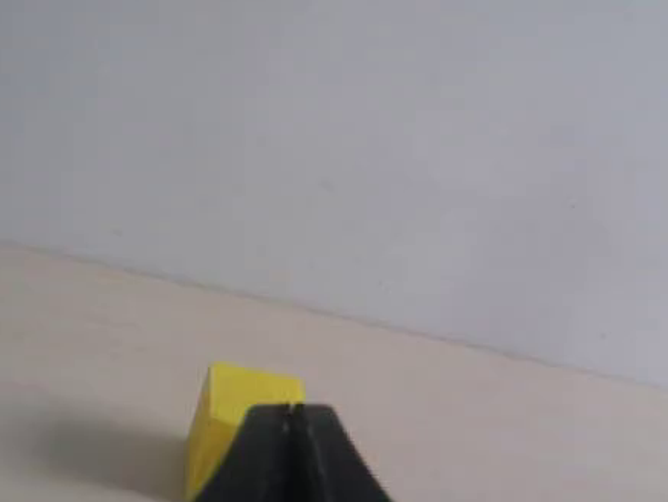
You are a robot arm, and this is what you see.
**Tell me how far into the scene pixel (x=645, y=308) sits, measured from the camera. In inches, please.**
The depth is 30.6 inches.

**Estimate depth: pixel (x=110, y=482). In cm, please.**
Depth: 42.8 centimeters.

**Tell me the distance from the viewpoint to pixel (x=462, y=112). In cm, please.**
Pixel (x=462, y=112) sits about 67.2 centimeters away.

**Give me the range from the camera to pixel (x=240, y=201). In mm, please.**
The camera is 684 millimeters from pixel (x=240, y=201).

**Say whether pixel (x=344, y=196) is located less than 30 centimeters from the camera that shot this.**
No.

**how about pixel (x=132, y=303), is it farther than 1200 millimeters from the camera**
No.

